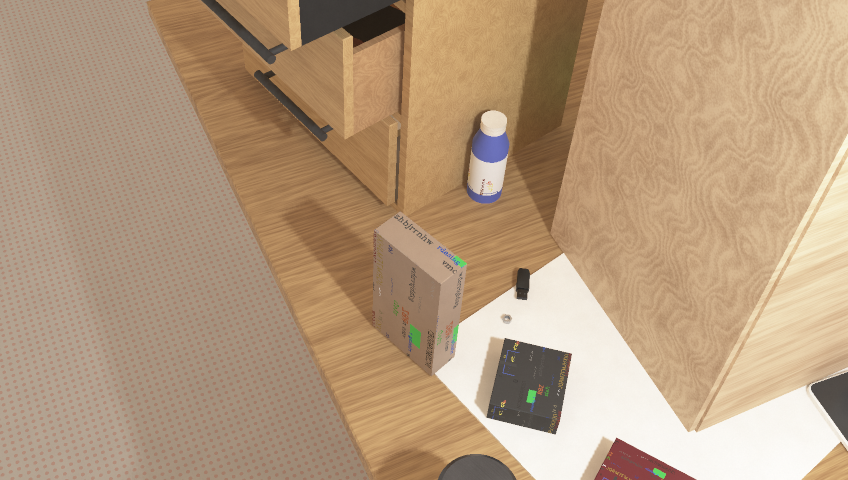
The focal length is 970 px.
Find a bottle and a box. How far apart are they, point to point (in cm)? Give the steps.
Bottle: pixel (488, 158), depth ≈ 114.9 cm
Box: pixel (529, 386), depth ≈ 100.8 cm
Offset across the image ≈ 25.0 cm
Depth offset = 114.9 - 100.8 = 14.1 cm
Total distance = sqrt(offset across the image^2 + depth offset^2) = sqrt(25.0^2 + 14.1^2) = 28.7 cm
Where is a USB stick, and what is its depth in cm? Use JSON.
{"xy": [522, 283], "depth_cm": 111.9}
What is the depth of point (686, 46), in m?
0.822
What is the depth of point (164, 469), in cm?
190.9
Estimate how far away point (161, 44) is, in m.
2.712
